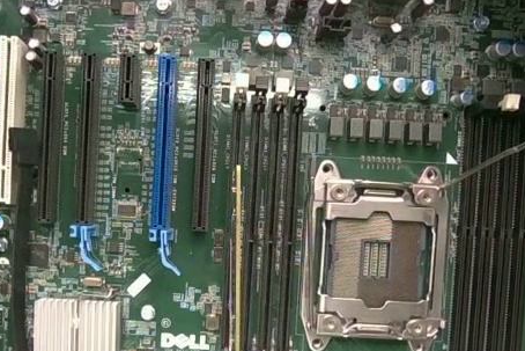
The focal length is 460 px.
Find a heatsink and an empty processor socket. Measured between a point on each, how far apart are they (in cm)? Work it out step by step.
Heatsink: at (76, 338), depth: about 24.2 cm
Empty processor socket: at (375, 256), depth: about 24.4 cm
Gap in the image plane: about 16.6 cm
Depth gap = 24.4 - 24.2 = 0.2 cm
Straight-line distance = sqrt(gap in the image plane^2 + depth gap^2) = sqrt(16.6^2 + 0.2^2) = 16.6 cm
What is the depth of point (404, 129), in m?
0.243
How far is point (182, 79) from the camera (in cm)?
24.5
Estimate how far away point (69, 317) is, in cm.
24.0
